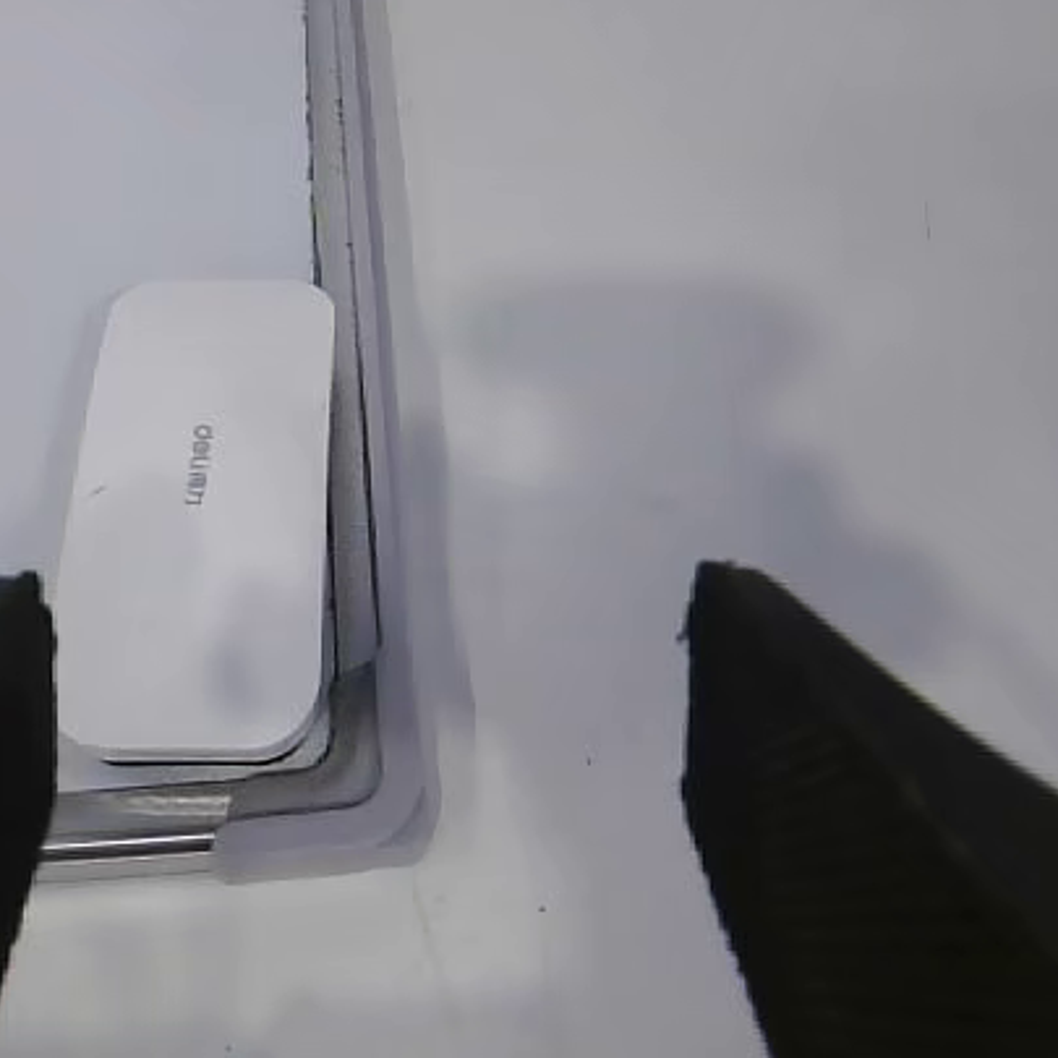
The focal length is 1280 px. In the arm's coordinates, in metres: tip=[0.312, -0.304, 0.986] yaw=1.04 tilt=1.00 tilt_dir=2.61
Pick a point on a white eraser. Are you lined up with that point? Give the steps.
White eraser: at (202, 549)
Spot straight below the gripper: (353, 973)
Error right in the picture ≈ -0.036 m
Error up in the picture ≈ 0.087 m
Picture right, in the arm's axes = (cos(yaw), sin(yaw)) = (cos(1.04), sin(1.04)) = (0.506, 0.862)
Picture up, in the arm's axes = (-sin(yaw), cos(yaw)) = (-0.862, 0.506)
Move = error right · picture right + error up · picture up = -0.036 · (0.506, 0.862) + 0.087 · (-0.862, 0.506) = (-0.093, 0.013) m
New position = tip + move = (0.312, -0.304) + (-0.093, 0.013) = (0.219, -0.291) m
Distance to move = √((-0.093)² + 0.013²) = 0.094 m
Lined up (within 0.02 m)? 0.094 ≥ 0.02, so no
